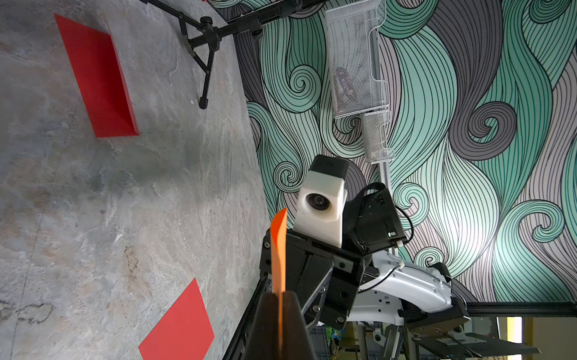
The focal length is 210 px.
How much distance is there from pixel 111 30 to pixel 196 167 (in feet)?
0.711

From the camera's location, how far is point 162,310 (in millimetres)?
285

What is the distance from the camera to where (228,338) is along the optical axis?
0.424 meters

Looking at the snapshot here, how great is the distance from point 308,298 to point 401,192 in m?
0.687

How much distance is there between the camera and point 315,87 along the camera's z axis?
733 mm

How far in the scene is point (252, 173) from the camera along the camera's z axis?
0.684 meters

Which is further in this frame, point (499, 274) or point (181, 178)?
point (499, 274)

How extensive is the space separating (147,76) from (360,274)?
0.383 m

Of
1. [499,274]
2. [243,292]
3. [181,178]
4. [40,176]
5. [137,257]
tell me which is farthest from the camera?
[499,274]

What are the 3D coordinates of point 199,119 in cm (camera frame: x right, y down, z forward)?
(-18.5, -11.8, 43.8)

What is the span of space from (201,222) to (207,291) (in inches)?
4.68

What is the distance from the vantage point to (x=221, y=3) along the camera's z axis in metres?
0.641

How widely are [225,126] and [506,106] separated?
802mm

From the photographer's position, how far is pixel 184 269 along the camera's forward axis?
0.336 metres

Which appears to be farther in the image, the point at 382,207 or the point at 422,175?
the point at 422,175

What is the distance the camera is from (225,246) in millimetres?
465

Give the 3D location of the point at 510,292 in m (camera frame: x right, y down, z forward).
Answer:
(0.744, 0.354, 0.756)

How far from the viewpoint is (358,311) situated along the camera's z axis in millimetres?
475

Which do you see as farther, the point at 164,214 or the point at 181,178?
the point at 181,178

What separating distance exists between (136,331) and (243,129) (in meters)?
0.516

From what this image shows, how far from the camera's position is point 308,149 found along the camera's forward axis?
0.779 meters

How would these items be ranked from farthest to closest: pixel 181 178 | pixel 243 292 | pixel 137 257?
pixel 243 292, pixel 181 178, pixel 137 257

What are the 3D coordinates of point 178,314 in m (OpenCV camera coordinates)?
(-0.164, 0.188, 0.311)
